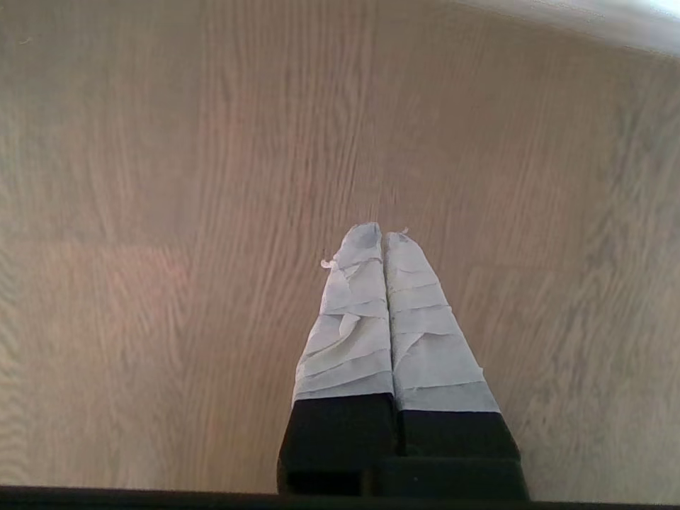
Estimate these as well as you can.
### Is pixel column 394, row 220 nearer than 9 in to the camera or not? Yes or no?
no

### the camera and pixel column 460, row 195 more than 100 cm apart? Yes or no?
no

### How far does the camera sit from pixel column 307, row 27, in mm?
348 mm

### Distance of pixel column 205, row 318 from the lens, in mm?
401 mm

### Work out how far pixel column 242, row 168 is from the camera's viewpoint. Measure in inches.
14.5 in

